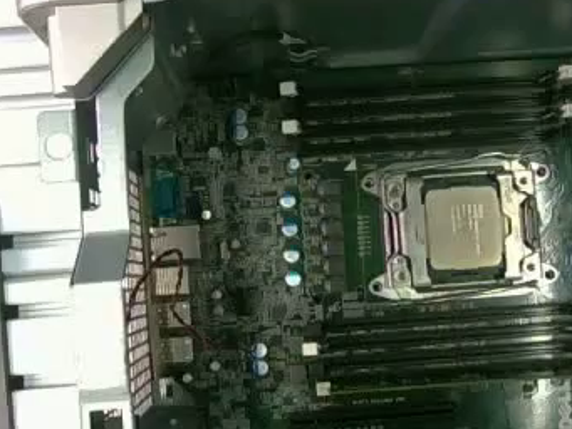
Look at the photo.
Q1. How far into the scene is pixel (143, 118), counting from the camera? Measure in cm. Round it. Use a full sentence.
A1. The range from the camera to pixel (143, 118) is 28 centimeters.

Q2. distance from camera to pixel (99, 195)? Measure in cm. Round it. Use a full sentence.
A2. Pixel (99, 195) sits 22 centimeters from the camera.

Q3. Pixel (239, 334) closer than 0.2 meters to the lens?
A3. no

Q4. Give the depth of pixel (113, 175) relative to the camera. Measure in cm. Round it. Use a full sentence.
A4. The depth of pixel (113, 175) is 22 centimeters.

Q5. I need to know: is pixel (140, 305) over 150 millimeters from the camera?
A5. yes

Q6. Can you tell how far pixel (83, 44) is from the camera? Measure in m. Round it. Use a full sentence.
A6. The distance from the camera to pixel (83, 44) is 0.21 meters.

